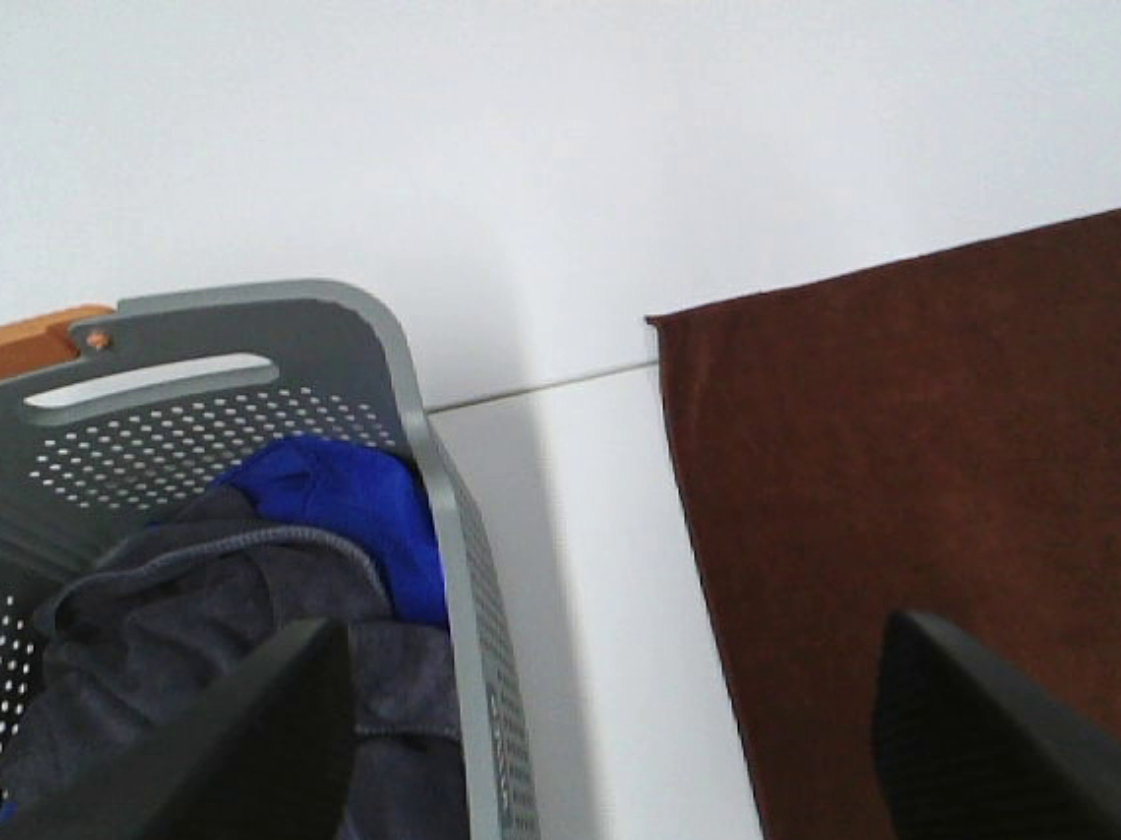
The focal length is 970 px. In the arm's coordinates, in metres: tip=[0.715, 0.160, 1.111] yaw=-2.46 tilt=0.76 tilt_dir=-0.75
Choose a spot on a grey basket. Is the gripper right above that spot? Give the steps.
Grey basket: pixel (79, 473)
Going straight down, the gripper lands at: (693, 791)
Gap right in the image ≈ -0.294 m
Gap up in the image ≈ 0.143 m
Image right, in the arm's axes = (cos(yaw), sin(yaw)) = (cos(-2.46), sin(-2.46)) = (-0.777, -0.630)
Image up, in the arm's axes = (-sin(yaw), cos(yaw)) = (0.630, -0.777)
Move = gap right · image right + gap up · image up = -0.294 · (-0.777, -0.630) + 0.143 · (0.630, -0.777) = (0.319, 0.074) m
Goal = tip + move = (0.715, 0.160) + (0.319, 0.074) = (1.034, 0.234) m
Length of the move = √(0.319² + 0.074²) = 0.327 m
Lined up (within 0.02 m)? 0.327 ≥ 0.02, so no
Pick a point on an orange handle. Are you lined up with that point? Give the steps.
Orange handle: pixel (28, 345)
Going straight down, the gripper lands at: (693, 791)
Gap right in the image ≈ -0.260 m
Gap up in the image ≈ 0.163 m
Image right, in the arm's axes = (cos(yaw), sin(yaw)) = (cos(-2.46), sin(-2.46)) = (-0.777, -0.630)
Image up, in the arm's axes = (-sin(yaw), cos(yaw)) = (0.630, -0.777)
Move = gap right · image right + gap up · image up = -0.260 · (-0.777, -0.630) + 0.163 · (0.630, -0.777) = (0.305, 0.037) m
Goal = tip + move = (0.715, 0.160) + (0.305, 0.037) = (1.020, 0.197) m
Length of the move = √(0.305² + 0.037²) = 0.307 m
Lined up (within 0.02 m)? 0.307 ≥ 0.02, so no
